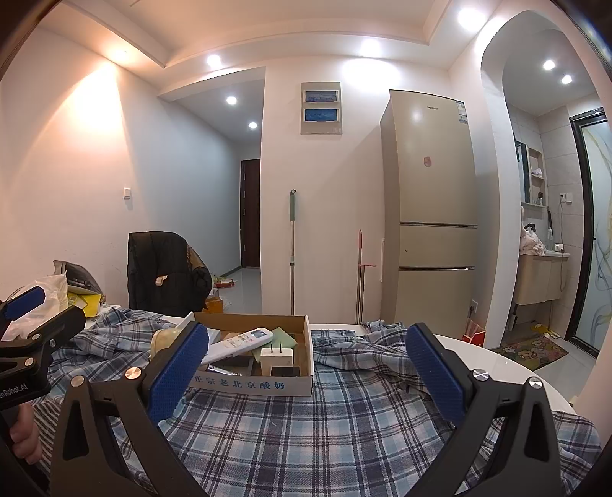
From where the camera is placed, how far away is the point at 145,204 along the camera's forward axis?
1.921m

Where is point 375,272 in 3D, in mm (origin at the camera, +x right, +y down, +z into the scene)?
(521, 130, 1701)

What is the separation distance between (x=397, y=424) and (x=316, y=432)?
0.096m

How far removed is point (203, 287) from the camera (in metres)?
1.461

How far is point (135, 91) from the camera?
138.9 centimetres

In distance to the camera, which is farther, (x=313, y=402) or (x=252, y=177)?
(x=252, y=177)

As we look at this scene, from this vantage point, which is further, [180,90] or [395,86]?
[180,90]

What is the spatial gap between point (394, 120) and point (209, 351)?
136.6cm

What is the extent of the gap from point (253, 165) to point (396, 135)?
370.9 centimetres

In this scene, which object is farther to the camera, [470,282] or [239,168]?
[239,168]

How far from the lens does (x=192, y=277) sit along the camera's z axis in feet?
4.765

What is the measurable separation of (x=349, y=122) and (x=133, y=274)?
192.6 cm

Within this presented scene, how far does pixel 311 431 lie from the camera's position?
0.211 m

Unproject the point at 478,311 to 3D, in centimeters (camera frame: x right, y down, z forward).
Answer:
(128.3, 41.7, 135.6)

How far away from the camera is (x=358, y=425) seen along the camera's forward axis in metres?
0.217

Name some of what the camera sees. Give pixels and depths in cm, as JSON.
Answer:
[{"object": "shallow cardboard box", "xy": [244, 382], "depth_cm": 26.5}, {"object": "white plug adapter", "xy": [277, 357], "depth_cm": 29.9}, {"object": "white remote control", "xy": [237, 342], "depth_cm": 34.6}, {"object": "blue plaid cloth", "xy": [324, 432], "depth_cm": 21.0}]

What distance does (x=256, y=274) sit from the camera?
406.3cm

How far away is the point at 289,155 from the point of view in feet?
5.547
